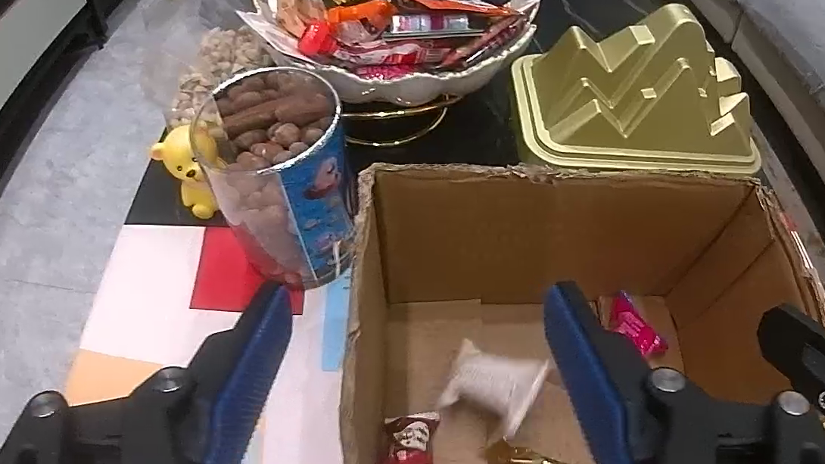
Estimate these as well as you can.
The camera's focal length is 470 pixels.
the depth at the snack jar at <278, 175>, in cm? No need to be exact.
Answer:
I'd say 25 centimeters.
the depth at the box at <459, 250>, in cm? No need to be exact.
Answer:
I'd say 27 centimeters.
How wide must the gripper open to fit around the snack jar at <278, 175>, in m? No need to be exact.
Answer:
0.09 meters, roughly.
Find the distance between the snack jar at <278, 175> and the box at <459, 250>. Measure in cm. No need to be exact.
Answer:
11 centimeters or so.
